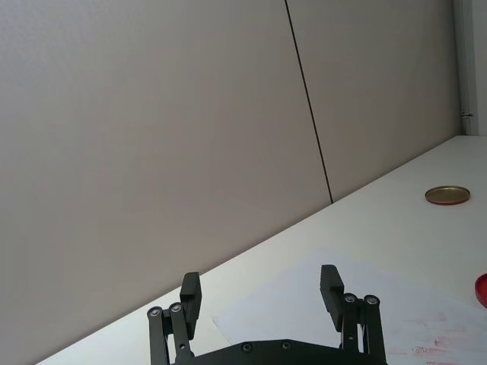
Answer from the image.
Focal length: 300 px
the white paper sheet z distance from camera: 304 mm
